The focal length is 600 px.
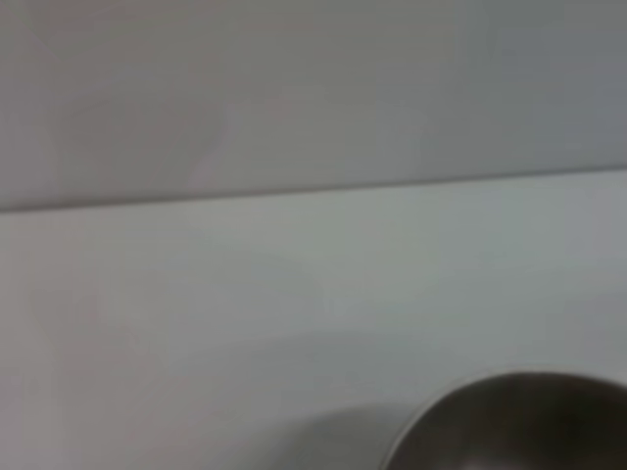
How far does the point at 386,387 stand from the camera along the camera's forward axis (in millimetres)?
402

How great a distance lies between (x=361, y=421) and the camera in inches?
15.06

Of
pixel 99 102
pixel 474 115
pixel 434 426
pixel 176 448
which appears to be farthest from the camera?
pixel 474 115

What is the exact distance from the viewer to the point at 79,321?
0.408 m

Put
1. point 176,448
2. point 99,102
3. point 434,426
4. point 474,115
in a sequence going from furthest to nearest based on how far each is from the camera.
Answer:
point 474,115
point 99,102
point 176,448
point 434,426

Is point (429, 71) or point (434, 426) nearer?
point (434, 426)

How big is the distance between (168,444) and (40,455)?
0.071 meters

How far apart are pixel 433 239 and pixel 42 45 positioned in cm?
32.5

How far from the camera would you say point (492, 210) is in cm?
53.6

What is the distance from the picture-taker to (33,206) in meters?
0.479

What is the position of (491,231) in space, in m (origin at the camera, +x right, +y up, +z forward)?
(0.159, 0.005, 0.517)

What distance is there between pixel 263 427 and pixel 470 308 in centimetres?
18.5

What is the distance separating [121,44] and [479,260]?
12.45 inches

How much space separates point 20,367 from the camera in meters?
0.379

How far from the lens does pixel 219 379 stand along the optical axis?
390mm

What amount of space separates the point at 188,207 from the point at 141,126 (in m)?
0.082

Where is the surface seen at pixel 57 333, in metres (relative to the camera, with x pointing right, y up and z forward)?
(-0.166, -0.064, 0.399)

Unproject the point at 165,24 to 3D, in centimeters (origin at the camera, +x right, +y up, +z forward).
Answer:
(-9.2, 13.8, 39.0)

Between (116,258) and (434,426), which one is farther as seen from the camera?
(116,258)

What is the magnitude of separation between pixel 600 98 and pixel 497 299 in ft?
0.630

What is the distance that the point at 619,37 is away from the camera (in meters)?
0.463

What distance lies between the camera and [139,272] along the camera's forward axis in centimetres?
44.2
